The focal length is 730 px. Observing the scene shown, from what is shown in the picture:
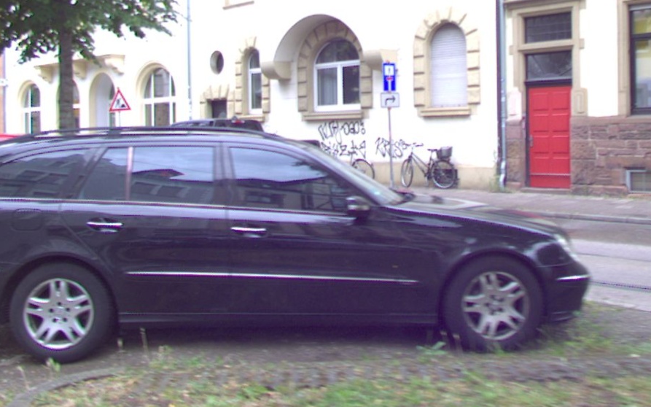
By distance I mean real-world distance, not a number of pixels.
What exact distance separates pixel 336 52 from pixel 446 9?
15.0ft

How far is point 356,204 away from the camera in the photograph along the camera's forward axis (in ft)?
15.4

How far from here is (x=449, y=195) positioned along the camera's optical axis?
546 cm

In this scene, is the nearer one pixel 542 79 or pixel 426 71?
pixel 542 79

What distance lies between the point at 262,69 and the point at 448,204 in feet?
55.0

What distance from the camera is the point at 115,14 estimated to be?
7.19 m

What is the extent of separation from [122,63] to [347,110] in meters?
11.4

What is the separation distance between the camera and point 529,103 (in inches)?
631

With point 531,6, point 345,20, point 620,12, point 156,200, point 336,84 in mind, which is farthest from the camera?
point 336,84

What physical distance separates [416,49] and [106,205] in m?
14.0

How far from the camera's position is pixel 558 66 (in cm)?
1739

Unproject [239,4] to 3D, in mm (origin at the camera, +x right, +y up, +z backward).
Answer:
(-2670, 6059, -22404)

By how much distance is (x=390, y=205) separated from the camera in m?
4.77

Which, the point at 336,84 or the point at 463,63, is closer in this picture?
the point at 463,63

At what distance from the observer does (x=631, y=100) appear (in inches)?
569

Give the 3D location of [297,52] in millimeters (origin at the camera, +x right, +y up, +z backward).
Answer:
(-799, 4284, -20927)

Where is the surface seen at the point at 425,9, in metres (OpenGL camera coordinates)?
(2.50, 4.67, -17.61)

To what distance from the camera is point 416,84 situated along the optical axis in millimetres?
17890

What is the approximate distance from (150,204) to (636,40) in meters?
12.6

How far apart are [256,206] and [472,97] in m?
12.9

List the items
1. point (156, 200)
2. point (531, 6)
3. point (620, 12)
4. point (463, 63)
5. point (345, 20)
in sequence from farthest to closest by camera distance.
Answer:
point (345, 20) > point (463, 63) > point (531, 6) > point (620, 12) > point (156, 200)

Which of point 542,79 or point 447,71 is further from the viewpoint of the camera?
point 447,71

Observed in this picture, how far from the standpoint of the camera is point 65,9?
7369 millimetres
